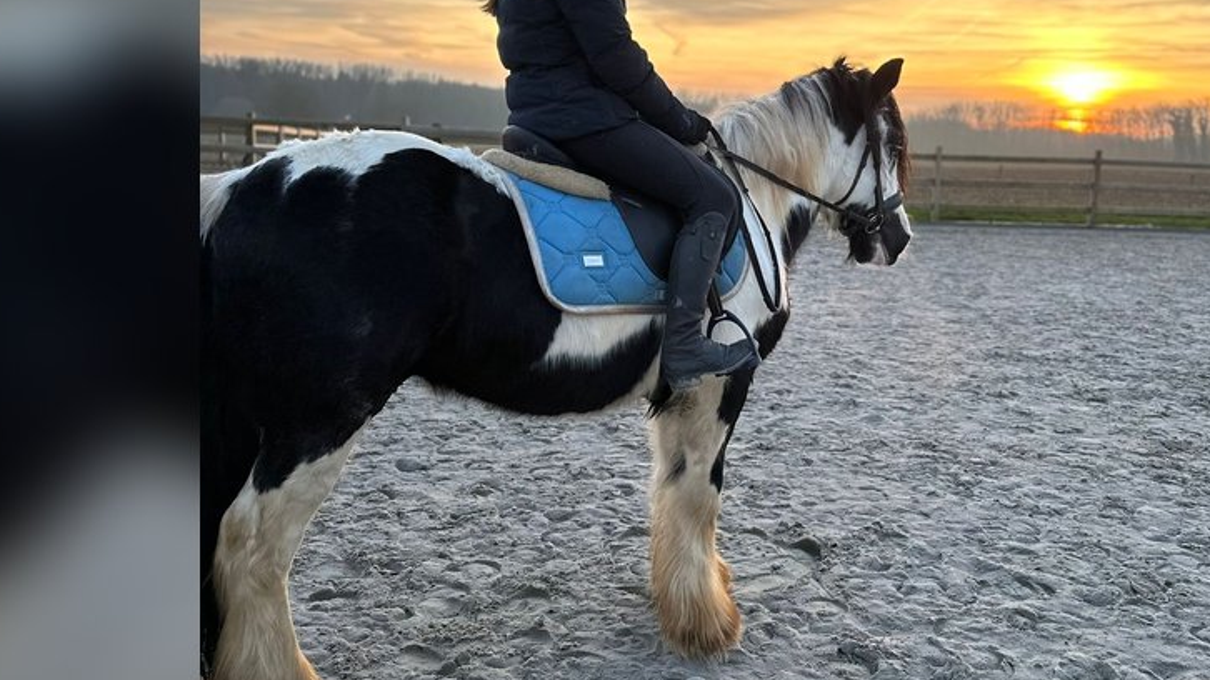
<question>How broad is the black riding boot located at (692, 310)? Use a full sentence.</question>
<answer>Side to side, the width of the black riding boot located at (692, 310) is about 0.22 m.</answer>
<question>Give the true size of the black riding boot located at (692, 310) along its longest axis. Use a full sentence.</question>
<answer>The real-world length of the black riding boot located at (692, 310) comes to approximately 0.41 m.</answer>
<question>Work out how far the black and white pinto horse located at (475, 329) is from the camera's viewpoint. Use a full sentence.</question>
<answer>In camera coordinates, the black and white pinto horse located at (475, 329) has a depth of 3.10 m.</answer>
